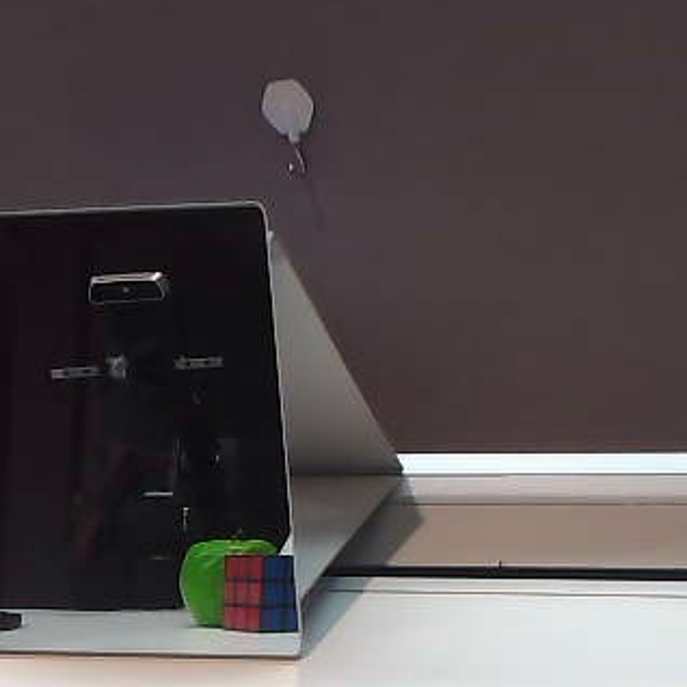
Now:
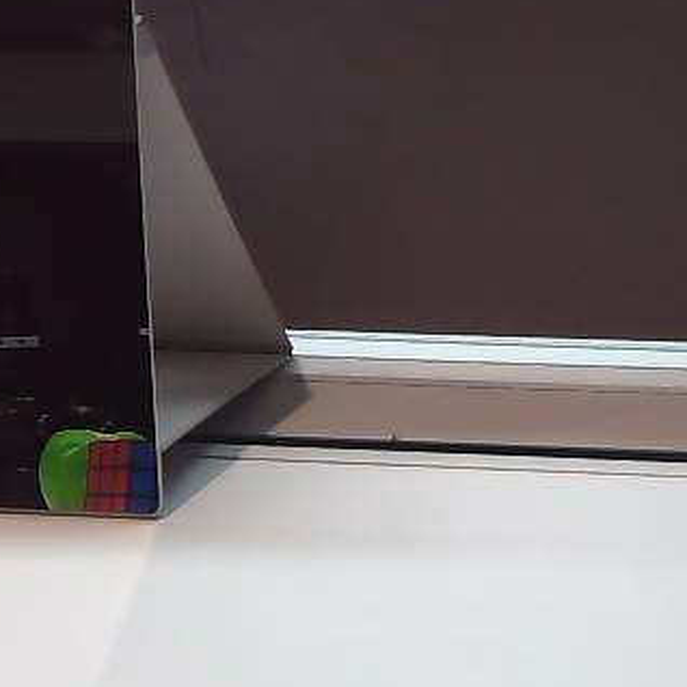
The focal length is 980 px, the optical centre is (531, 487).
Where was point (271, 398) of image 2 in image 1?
[388, 524]
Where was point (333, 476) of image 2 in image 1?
[450, 607]
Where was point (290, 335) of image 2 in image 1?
[403, 459]
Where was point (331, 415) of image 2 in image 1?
[442, 541]
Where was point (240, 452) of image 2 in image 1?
[367, 584]
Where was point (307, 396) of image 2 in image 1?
[419, 520]
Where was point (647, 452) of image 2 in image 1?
out of view
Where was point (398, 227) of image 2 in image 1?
[498, 362]
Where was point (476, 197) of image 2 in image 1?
[568, 333]
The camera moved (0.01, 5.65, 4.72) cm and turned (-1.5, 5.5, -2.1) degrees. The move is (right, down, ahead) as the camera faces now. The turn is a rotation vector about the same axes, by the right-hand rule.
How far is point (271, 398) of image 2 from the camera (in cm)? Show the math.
In image 1: (388, 524)
Lens distortion: small
Corrected for the turn = (388, 524) rotated by (1.5, -5.5, 2.1) degrees = (290, 492)
Disparity in y = 492 - 398 = 94 px
Pixels from centre = 492 - 487 = 5 px
Depth = (focal length × move down - pixels from centre × move ahead) / disparity = (980 × 5.65 - 5 × 4.72) / 94 = (5537 - 23.6) / 94 = 5513.4 / 94 = 58.7 cm
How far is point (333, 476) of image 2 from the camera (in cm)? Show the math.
In image 1: (450, 607)
Lens distortion: small
Corrected for the turn = (450, 607) rotated by (1.5, -5.5, 2.1) degrees = (351, 578)
Disparity in y = 578 - 476 = 102 px
Pixels from centre = 578 - 487 = 91 px
Depth = (focal length × move down - pixels from centre × move ahead) / disparity = (980 × 5.65 - 91 × 4.72) / 102 = (5537 - 429.52) / 102 = 5107.48 / 102 = 50.1 cm
